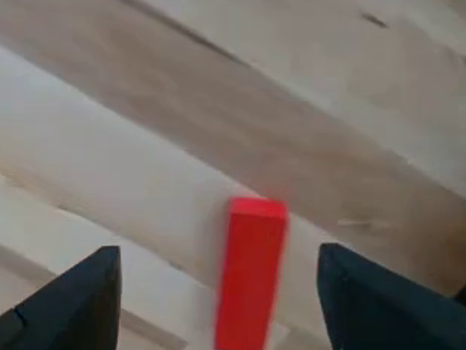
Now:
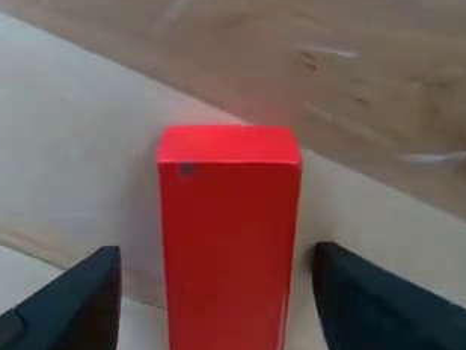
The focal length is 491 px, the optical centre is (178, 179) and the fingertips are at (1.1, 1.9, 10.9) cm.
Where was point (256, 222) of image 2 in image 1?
[268, 243]
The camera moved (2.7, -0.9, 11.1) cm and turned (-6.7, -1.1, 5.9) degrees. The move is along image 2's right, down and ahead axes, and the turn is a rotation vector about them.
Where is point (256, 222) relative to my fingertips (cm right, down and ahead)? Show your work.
In image 1: (268, 243)
Lens distortion: small
Without the rotation = (268, 243) rotated by (6.7, 1.1, -5.9) degrees = (280, 175)
Disparity in y = 175 - 222 = -47 px
Pixels from centre = 175 - 179 = -4 px
Depth = (focal length * move down - pixels from centre * move ahead) / disparity = (491 * (-0.9) - (-4) * 11.1) / (-47) = (-441.9 - (-44.4)) / (-47) = -397.5 / (-47) = 8.5 cm
Right of the camera = (x - centre x) * depth / focal length = (256 - 178) * 8.5 / 491 = 1.4 cm
Down from the camera = (y - centre y) * depth / focal length = (222 - 179) * 8.5 / 491 = 0.7 cm
From the fingertips = (right, down, depth) - fingertips = (1.4, 0.7, 8.5) - (1.1, 1.9, 10.9) = (0.3, -1.2, -2.4) cm
Between the fingers? no
